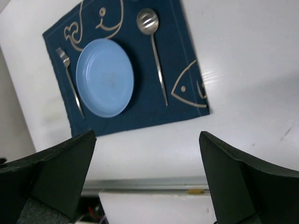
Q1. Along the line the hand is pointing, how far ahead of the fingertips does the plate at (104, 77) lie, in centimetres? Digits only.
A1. 30.9

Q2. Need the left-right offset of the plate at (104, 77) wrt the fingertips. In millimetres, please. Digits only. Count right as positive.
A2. -129

